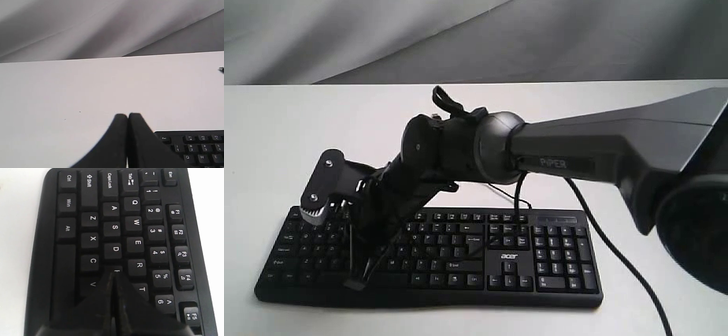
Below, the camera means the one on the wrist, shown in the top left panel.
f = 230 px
- Tell the distance of the fingers tips to the keyboard at 211,152. A rough figure will do.
- About 25 cm.
